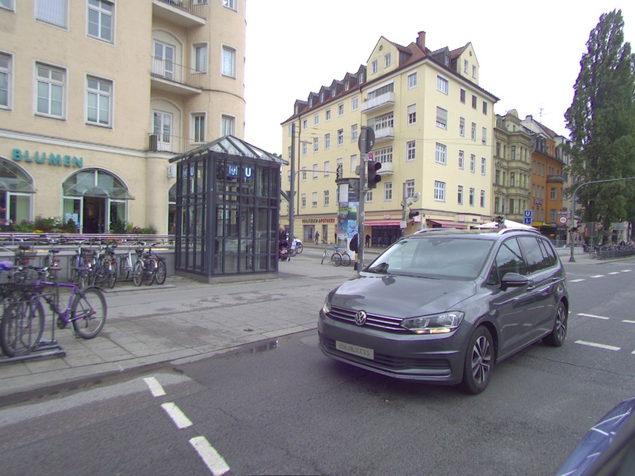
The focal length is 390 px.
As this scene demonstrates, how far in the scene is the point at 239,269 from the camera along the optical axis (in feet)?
36.5

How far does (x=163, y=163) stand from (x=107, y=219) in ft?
12.3

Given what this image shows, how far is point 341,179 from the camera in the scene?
19.3m

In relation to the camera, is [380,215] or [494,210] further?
[494,210]

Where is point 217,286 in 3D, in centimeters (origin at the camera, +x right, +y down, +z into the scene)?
(-257, 120, 990)

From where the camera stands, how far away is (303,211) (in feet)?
182

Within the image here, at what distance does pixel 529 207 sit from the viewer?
179ft

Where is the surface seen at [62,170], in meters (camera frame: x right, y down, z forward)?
(-11.32, -2.88, 16.68)

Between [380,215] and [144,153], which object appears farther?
[380,215]

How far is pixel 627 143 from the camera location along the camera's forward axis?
52.2 m

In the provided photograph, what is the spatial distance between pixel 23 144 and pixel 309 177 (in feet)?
133

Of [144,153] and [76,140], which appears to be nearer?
[76,140]

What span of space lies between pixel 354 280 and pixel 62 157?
56.3 ft

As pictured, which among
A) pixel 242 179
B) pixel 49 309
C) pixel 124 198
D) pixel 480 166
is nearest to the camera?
pixel 49 309

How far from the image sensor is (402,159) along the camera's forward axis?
4031cm

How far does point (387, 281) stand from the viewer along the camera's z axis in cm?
457

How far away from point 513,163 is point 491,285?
5419 centimetres

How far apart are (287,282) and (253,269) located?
111 centimetres

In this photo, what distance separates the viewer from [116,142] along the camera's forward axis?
18.3 meters

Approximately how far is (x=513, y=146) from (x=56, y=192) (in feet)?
171

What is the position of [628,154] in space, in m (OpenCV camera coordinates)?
(38.80, -10.09, 52.47)

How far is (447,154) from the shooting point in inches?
1623

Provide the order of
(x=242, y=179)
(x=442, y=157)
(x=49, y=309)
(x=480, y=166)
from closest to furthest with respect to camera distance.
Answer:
(x=49, y=309) → (x=242, y=179) → (x=442, y=157) → (x=480, y=166)
